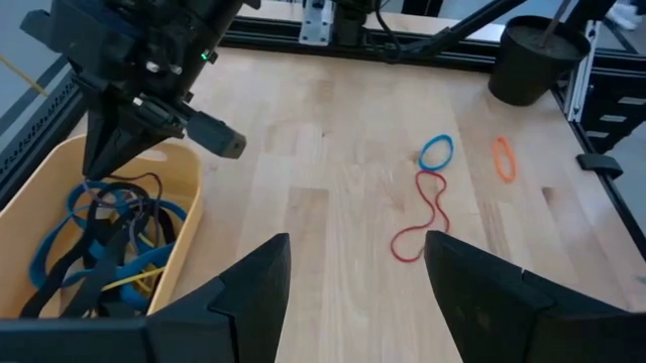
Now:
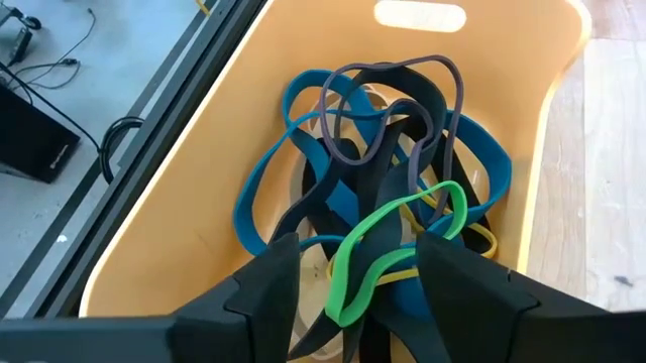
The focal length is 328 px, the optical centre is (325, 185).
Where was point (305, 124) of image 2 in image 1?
[87, 210]
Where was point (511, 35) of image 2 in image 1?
[185, 164]
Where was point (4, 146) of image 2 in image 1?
out of view
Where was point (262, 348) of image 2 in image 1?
on the gripper
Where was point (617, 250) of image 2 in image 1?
hidden
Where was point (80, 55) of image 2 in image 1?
out of view
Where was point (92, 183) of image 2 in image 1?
out of view
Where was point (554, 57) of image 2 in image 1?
[197, 176]
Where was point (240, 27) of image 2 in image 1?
[51, 144]
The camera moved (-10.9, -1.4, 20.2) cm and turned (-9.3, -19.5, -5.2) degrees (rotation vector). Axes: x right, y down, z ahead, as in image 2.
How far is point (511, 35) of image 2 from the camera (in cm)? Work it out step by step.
Match in image 1: (185, 164)
Lens distortion: small
Without the rotation = (185, 164) rotated by (9.3, 19.5, 5.2) degrees = (307, 106)
Disparity in x = 307 − 511 = -204 px
Pixels from centre = 307 − 325 = -18 px
Depth = (focal length × move right − pixels from centre × move ahead) / disparity = (328 × (-10.9) − (-18) × 20.2) / (-204) = (-3575.2 − (-363.6)) / (-204) = -3211.6 / (-204) = 15.7 cm
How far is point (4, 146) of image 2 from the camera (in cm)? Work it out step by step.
Match in image 1: out of view, so can't triangulate
Estimated depth ≈ 122.0 cm
